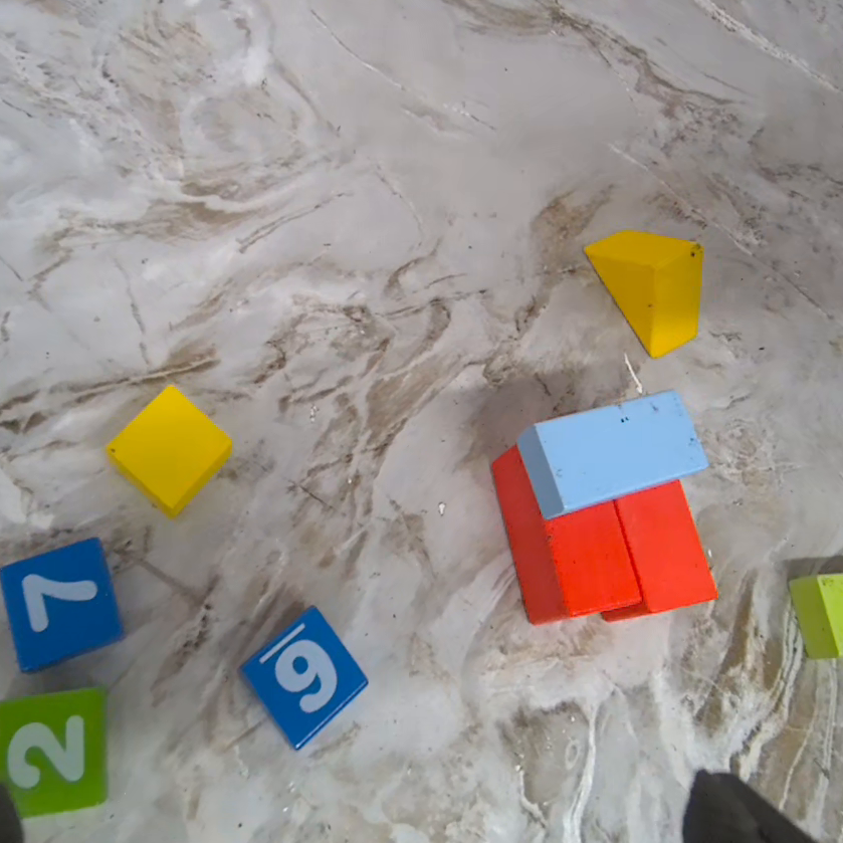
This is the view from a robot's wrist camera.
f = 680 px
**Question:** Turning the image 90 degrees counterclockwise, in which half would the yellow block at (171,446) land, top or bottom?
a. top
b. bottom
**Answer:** b

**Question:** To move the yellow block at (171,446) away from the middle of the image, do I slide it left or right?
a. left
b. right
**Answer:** a

